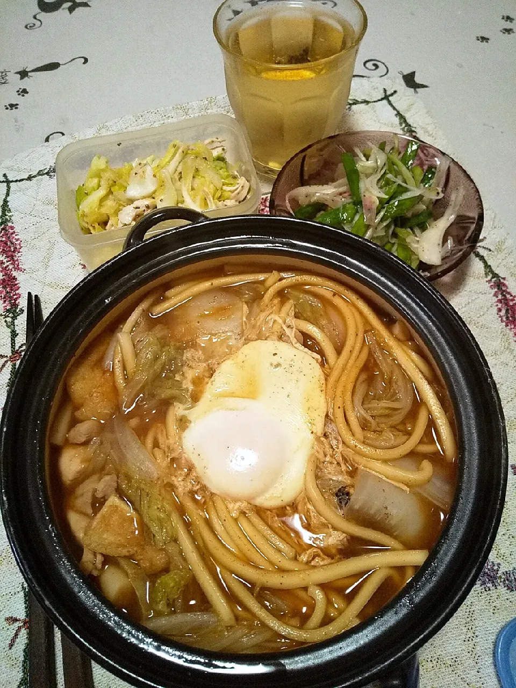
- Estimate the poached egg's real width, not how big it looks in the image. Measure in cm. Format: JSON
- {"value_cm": 6.5}
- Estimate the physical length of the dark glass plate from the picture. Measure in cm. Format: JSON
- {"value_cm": 10.4}
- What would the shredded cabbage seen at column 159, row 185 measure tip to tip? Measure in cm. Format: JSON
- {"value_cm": 9.0}
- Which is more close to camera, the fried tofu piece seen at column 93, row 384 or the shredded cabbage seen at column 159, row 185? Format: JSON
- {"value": "fried tofu piece"}
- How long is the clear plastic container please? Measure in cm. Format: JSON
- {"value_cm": 11.5}
